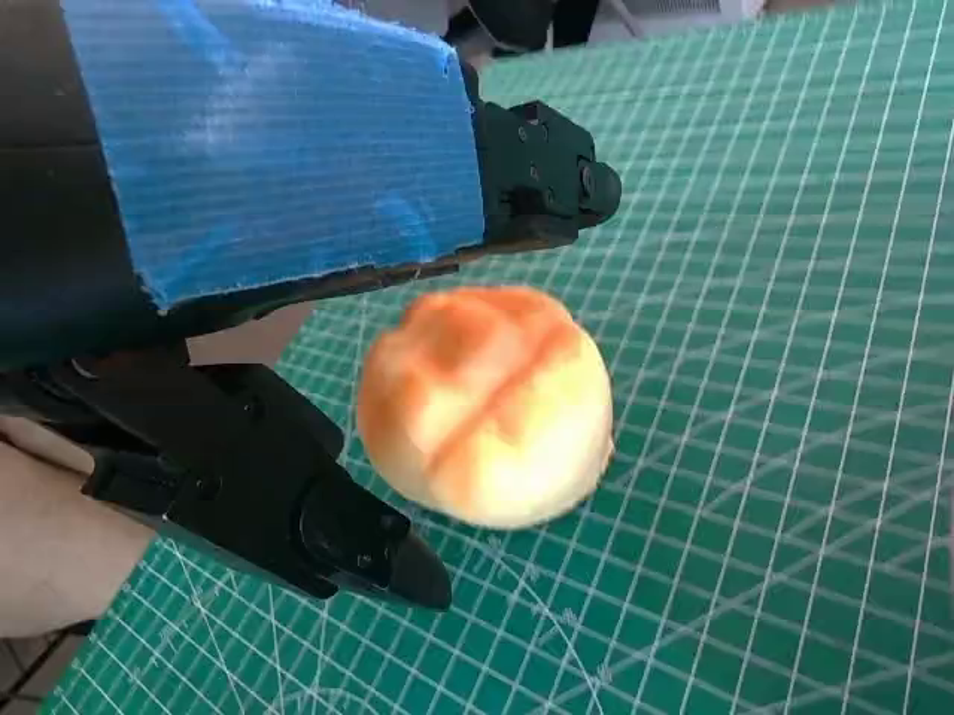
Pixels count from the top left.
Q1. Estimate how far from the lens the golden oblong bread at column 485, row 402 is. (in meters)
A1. 0.153 m.

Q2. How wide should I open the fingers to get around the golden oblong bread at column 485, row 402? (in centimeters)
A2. 7.2 cm.

